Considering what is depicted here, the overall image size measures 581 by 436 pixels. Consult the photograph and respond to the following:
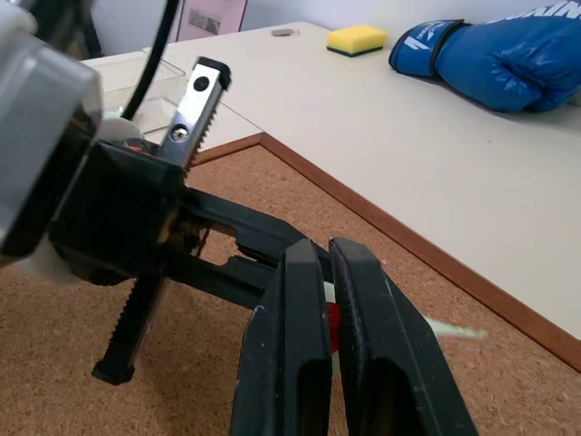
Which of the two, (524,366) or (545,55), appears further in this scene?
(545,55)

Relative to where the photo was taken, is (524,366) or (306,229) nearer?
(524,366)

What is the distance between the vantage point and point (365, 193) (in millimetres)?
348

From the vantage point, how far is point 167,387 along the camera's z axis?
0.174m

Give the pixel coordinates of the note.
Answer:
[453,329]

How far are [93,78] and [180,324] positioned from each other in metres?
0.152

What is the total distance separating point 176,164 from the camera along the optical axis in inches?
4.37

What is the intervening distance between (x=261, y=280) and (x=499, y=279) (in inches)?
8.79

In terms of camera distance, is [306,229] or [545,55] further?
[545,55]

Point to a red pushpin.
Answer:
(334, 322)

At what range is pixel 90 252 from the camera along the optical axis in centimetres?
10.3

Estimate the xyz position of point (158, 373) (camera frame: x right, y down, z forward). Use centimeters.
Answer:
(-6.4, 7.9, 17.9)

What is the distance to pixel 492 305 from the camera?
0.703 feet

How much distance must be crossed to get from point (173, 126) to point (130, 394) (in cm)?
13.3

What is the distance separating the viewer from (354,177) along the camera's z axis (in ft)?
1.205

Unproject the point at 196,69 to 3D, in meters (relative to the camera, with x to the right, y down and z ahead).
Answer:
(-0.032, -0.053, 0.127)

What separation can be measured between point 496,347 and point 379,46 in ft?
2.210

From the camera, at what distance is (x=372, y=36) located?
0.698 metres

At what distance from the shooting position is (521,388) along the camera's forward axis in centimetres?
17.7
